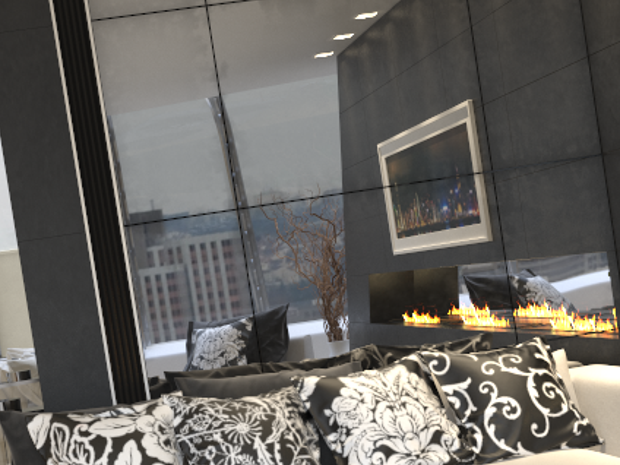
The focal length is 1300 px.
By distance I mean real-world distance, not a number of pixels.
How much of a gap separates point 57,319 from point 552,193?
2243mm

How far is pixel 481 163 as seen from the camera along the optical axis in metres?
5.81

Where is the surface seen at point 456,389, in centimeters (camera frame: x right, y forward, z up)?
(58, 513, -62)

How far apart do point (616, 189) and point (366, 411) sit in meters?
1.70

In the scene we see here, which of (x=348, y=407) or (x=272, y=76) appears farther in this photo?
(x=272, y=76)

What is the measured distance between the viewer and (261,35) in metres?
5.65

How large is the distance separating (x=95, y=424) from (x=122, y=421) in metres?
0.10

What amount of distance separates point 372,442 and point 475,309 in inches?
45.5

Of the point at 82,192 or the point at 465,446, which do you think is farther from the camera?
the point at 82,192

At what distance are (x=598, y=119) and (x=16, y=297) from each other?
331 inches

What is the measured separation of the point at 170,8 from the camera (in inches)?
220

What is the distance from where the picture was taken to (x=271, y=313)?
220 inches

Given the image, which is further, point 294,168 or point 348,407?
point 294,168

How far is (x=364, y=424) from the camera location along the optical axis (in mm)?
4860

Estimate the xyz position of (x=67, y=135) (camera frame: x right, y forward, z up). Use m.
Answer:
(-1.02, 5.46, 0.41)

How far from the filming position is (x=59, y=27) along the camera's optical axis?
549 centimetres

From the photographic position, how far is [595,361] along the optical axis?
5.86 metres

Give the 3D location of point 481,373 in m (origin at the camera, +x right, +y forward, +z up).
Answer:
(0.67, 5.13, -0.56)

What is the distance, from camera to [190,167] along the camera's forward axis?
5.56 meters

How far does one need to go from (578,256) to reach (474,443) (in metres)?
1.25

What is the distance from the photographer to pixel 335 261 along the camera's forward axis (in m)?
5.66
